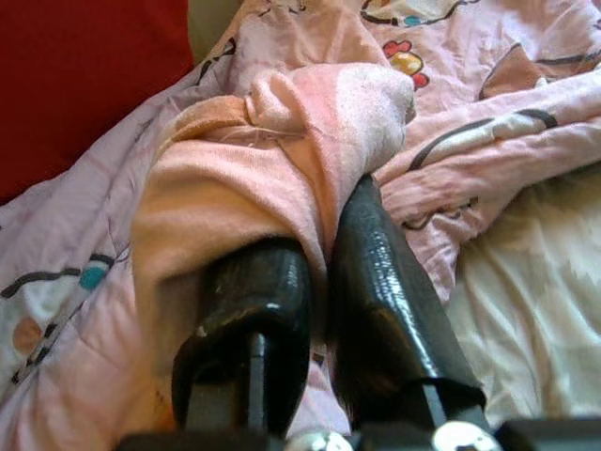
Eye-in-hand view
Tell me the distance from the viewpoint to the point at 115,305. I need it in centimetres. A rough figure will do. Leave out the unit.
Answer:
39
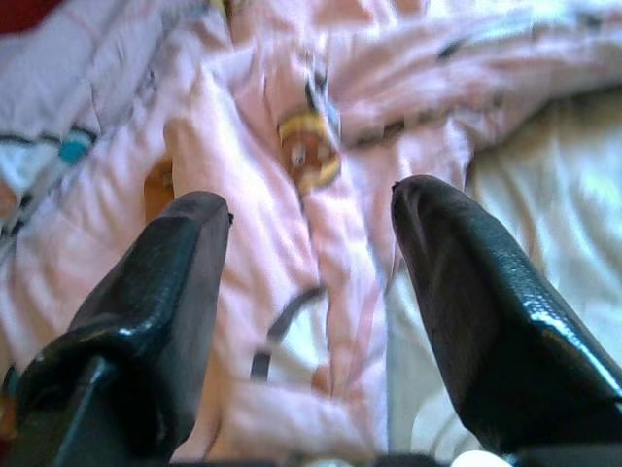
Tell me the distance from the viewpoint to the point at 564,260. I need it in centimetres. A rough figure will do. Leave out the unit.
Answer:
32
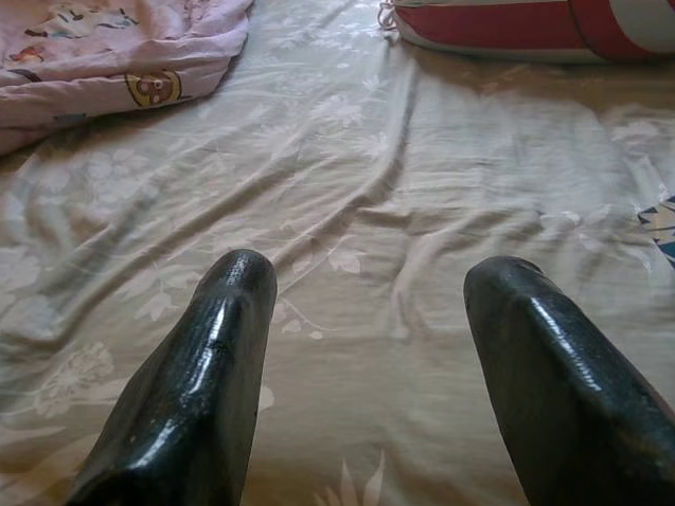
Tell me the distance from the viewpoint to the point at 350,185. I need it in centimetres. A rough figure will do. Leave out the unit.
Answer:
49
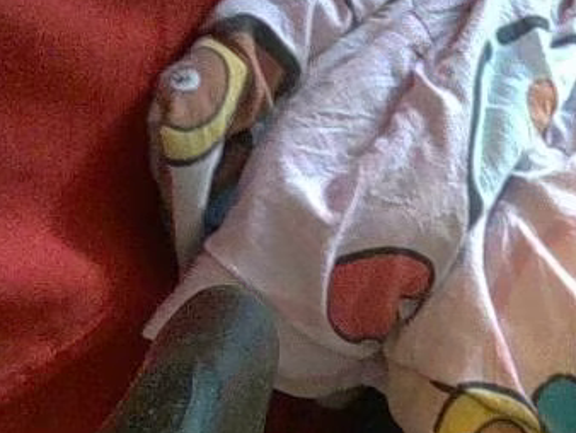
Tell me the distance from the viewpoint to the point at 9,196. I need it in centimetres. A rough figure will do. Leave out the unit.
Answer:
25
